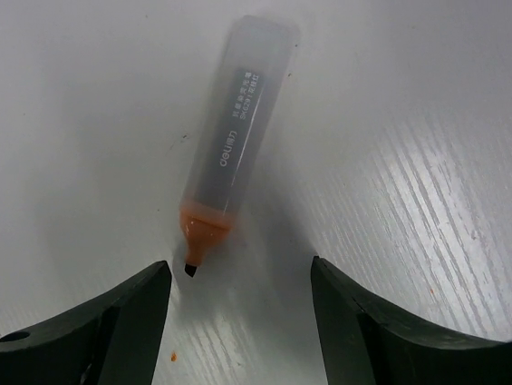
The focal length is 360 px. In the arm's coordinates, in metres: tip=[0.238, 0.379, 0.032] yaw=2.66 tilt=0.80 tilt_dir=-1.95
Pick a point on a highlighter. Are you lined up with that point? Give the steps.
Highlighter: pixel (260, 45)
Spot straight below the gripper: (241, 264)
Error right in the image ~ 0.010 m
Error up in the image ~ 0.089 m
Image right, in the arm's axes = (cos(yaw), sin(yaw)) = (cos(2.66), sin(2.66)) = (-0.886, 0.463)
Image up, in the arm's axes = (-sin(yaw), cos(yaw)) = (-0.463, -0.886)
Move = error right * image right + error up * image up = 0.010 * (-0.886, 0.463) + 0.089 * (-0.463, -0.886) = (-0.050, -0.074) m
New position = tip + move = (0.238, 0.379) + (-0.050, -0.074) = (0.188, 0.305) m
Distance to move = sqrt((-0.050)**2 + (-0.074)**2) = 0.089 m
Lined up (within 0.02 m)? 0.089 >= 0.02, so no
